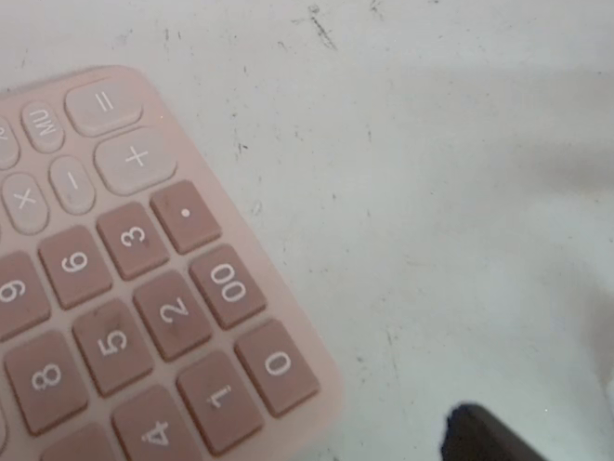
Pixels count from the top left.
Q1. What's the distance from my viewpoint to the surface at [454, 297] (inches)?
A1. 7.9

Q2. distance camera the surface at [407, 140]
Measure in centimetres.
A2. 22.2

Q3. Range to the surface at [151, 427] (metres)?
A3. 0.145

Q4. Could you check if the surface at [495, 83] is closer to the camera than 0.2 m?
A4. No

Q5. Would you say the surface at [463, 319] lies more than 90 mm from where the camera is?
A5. Yes

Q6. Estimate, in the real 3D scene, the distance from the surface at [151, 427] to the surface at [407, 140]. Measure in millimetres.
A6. 123

